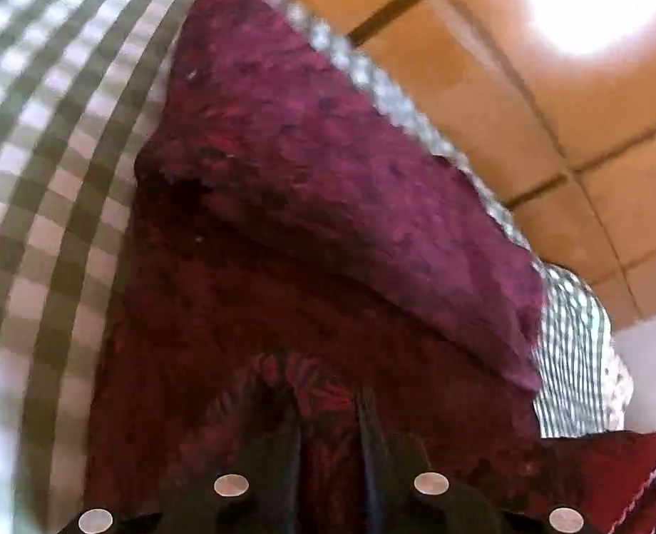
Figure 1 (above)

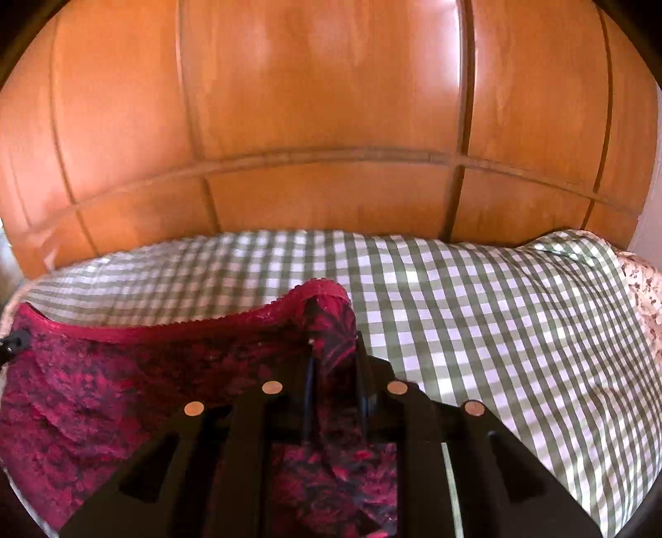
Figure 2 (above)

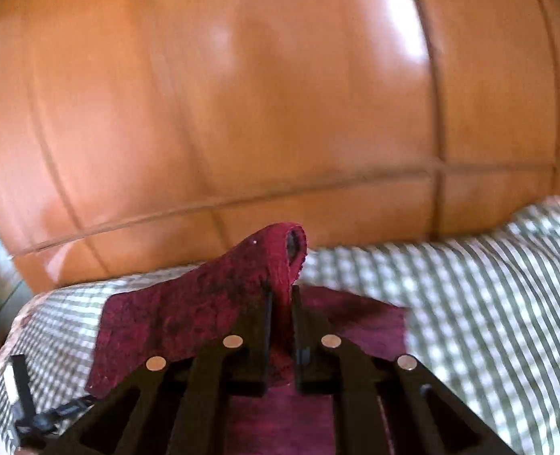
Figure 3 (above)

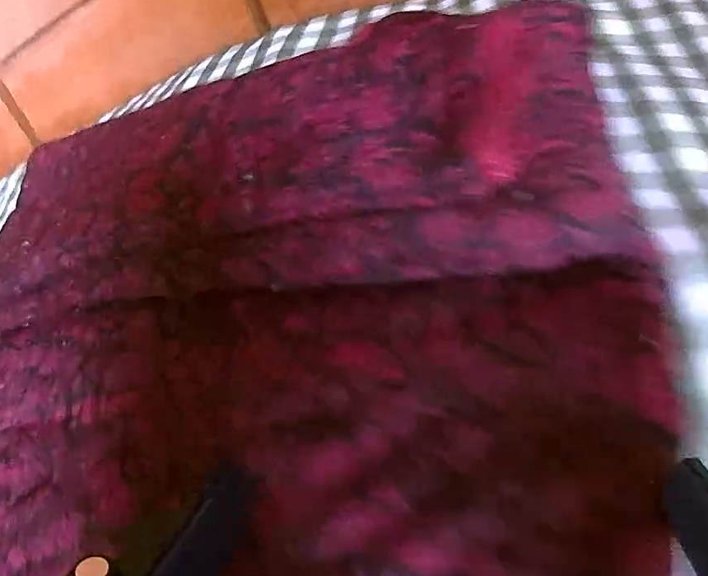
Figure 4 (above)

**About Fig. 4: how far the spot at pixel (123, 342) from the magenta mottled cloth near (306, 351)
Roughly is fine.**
4 inches

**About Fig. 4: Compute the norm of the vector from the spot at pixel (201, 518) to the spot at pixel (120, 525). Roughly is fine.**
4 inches

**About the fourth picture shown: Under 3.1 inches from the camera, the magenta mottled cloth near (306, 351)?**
no

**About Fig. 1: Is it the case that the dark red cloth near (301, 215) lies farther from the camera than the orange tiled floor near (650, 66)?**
no

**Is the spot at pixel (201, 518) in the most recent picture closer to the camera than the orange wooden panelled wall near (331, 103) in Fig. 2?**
yes

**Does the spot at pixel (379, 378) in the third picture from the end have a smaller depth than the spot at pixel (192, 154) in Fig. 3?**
yes

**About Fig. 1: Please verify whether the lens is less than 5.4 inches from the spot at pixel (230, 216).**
no

